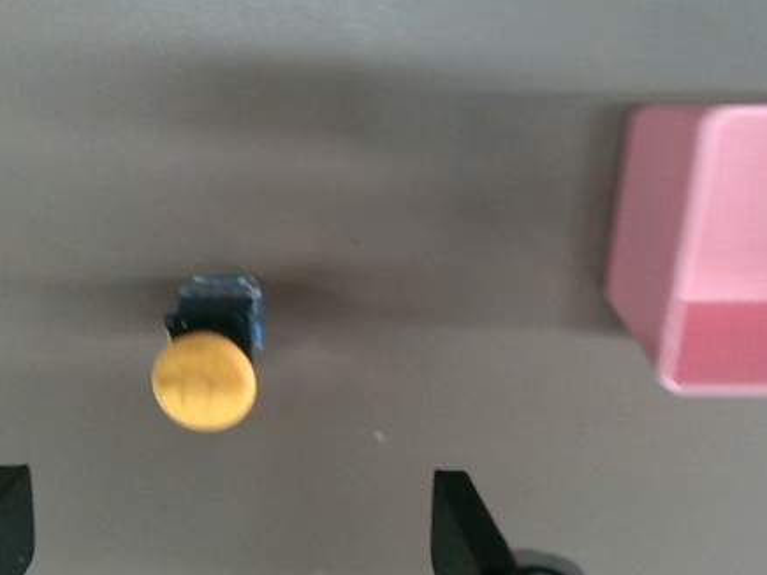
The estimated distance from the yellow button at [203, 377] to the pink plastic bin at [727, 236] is 24.6 cm.
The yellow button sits 25.3 cm from the camera.
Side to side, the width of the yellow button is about 3.8 cm.
